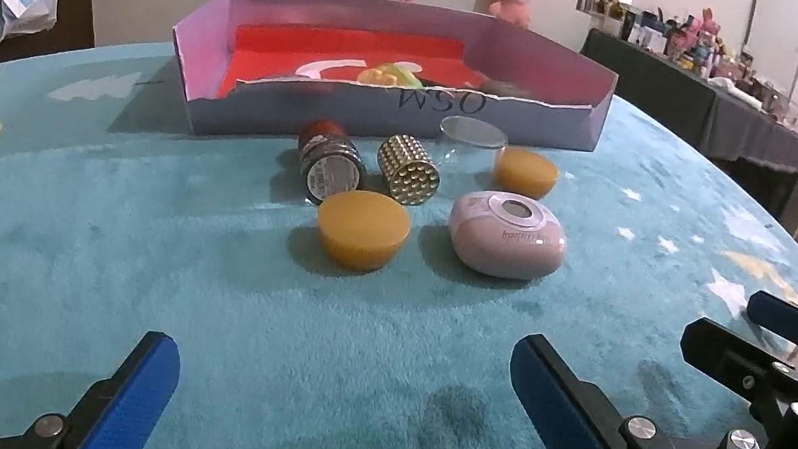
Operator: Relative to the cardboard box near (400, 120), is the smooth pink oval case near (508, 234) up or down in the image? Return JSON.
Robot: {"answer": "down"}
Operator: Looking at this image, is the studded cylinder too wide for a gripper whose fingers open to 1 cm? Return JSON.
Robot: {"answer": true}
Operator: Imagine the robot picked up the cardboard box near (400, 120) and placed it at the smooth pink oval case near (508, 234). Would it have moved the object closer to the camera or farther from the camera? Return JSON.
Robot: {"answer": "closer"}
